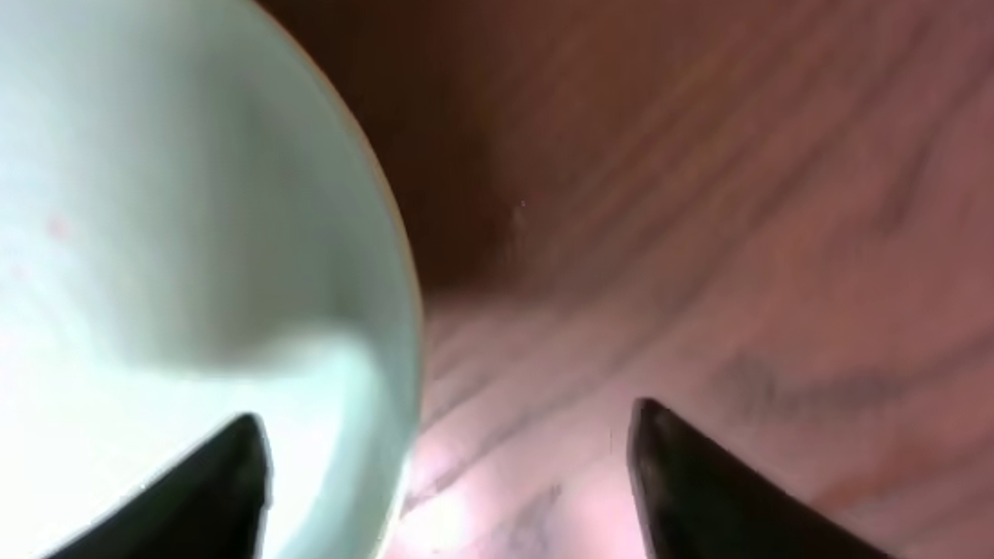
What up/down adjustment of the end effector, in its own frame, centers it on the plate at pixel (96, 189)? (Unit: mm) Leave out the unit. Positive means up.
27
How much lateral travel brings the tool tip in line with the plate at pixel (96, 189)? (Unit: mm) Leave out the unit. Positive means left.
76
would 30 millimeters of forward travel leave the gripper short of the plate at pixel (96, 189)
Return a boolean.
true
